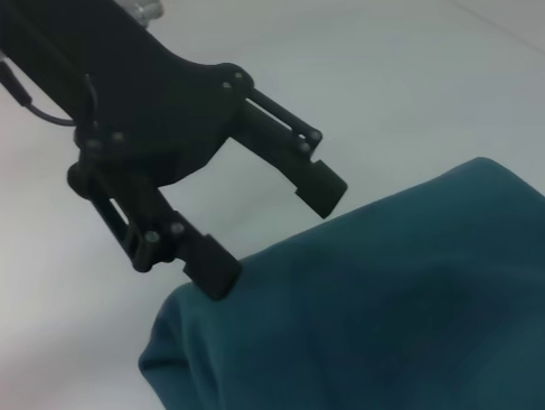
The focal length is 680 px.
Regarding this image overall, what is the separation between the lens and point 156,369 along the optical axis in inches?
13.97

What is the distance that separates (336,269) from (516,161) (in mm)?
158

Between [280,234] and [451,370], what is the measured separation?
14.9 cm

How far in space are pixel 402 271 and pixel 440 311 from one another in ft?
0.118

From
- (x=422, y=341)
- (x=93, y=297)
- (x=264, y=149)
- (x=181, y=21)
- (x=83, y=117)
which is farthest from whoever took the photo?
(x=181, y=21)

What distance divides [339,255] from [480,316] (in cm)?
9.0

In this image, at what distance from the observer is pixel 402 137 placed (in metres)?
0.499

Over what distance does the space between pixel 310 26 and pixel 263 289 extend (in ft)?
1.181

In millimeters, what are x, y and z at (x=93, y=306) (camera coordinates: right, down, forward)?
(-106, 61, 409)

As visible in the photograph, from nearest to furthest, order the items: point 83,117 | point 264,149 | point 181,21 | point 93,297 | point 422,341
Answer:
1. point 83,117
2. point 264,149
3. point 422,341
4. point 93,297
5. point 181,21

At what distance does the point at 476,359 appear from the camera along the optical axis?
13.20 inches

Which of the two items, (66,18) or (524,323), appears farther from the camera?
(524,323)

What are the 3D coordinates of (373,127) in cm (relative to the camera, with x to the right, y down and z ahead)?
(7.7, -5.9, 51.6)

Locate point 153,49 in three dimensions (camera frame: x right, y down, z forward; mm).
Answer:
(-47, -61, 276)

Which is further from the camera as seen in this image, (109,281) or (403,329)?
(109,281)

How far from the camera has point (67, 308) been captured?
41.0 cm

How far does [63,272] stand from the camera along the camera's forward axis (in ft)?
1.428

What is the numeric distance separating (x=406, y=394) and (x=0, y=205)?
32.5cm

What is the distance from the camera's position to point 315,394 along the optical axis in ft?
1.086

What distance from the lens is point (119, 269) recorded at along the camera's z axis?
1.414 ft

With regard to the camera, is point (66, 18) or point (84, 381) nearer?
point (66, 18)

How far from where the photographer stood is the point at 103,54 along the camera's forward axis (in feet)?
0.886

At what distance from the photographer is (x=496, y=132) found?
0.487 meters
